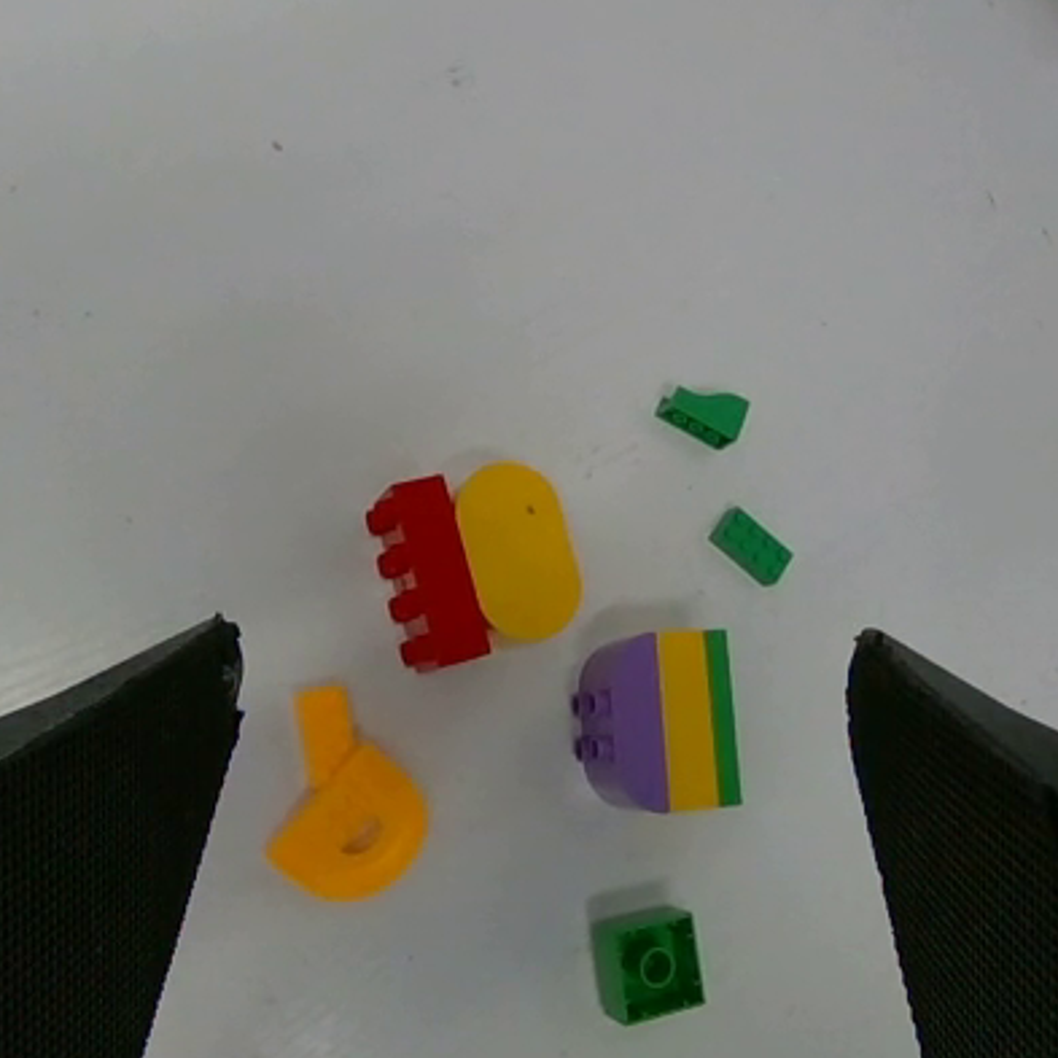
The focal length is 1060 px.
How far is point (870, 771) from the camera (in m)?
0.135
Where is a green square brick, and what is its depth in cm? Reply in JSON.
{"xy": [647, 951], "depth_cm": 36.4}
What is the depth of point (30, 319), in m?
0.350
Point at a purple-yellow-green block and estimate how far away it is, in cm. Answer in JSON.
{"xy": [652, 703], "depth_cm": 37.3}
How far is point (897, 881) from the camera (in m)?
0.124
